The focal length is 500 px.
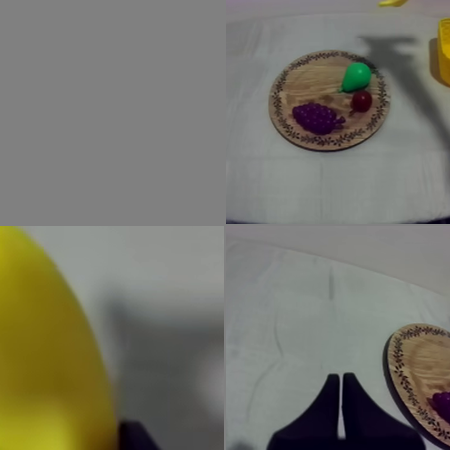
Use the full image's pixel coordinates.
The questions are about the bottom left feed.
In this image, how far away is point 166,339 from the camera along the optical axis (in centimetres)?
40.8

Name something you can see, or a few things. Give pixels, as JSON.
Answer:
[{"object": "banana", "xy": [37, 399]}]

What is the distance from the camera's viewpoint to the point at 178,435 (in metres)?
0.39

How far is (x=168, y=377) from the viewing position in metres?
0.40

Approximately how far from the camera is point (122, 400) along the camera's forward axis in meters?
0.40

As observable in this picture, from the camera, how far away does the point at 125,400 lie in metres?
0.40

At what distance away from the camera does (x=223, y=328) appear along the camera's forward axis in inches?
15.82

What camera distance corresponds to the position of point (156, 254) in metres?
0.42

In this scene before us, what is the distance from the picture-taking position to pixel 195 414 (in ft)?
1.28
